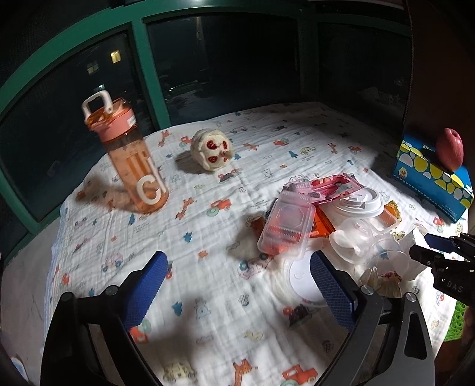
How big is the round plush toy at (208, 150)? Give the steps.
Real size ≈ 7.9 cm
Edges: (198, 162), (224, 134)
Size in pixels = sqrt((224 - 198)^2 + (162 - 134)^2) = 38 px
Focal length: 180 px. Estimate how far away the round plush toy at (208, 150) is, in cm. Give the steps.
Distance = focal length * real size / size in pixels = 180 * 7.9 / 38 = 37.4 cm
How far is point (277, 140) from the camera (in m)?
0.451
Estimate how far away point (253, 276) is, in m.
0.217
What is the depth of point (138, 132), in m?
0.247
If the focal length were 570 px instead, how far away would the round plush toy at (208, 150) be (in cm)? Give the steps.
Distance = focal length * real size / size in pixels = 570 * 7.9 / 38 = 118.5 cm
